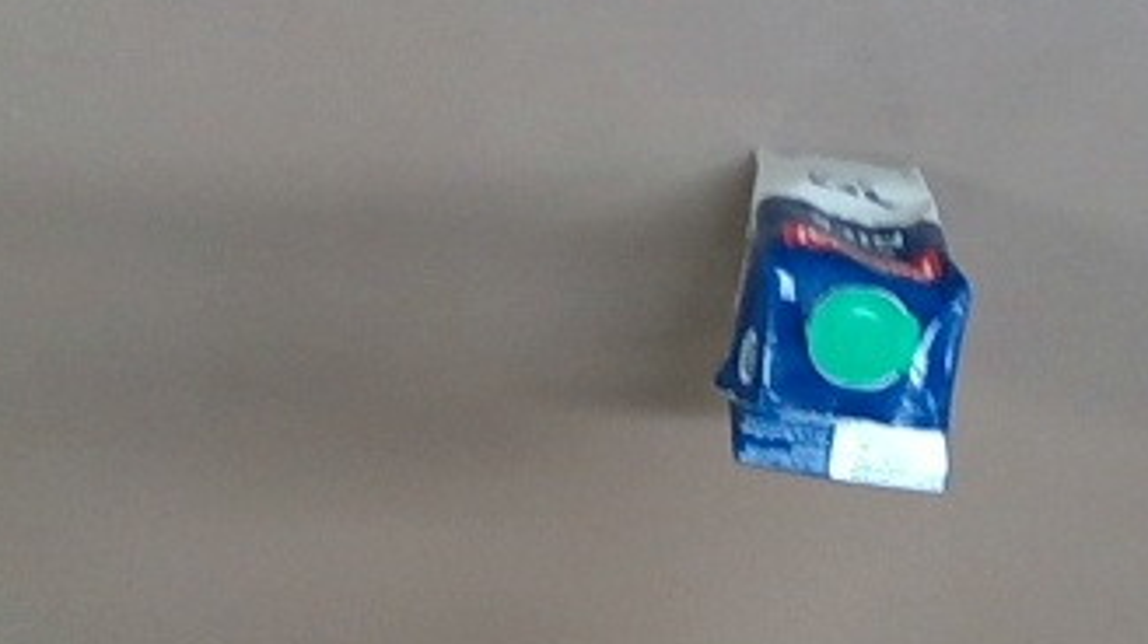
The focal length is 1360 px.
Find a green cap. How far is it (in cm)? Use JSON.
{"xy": [859, 323], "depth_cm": 44.0}
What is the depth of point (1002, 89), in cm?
61.2
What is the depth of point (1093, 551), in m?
0.651
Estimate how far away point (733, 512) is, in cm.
66.2
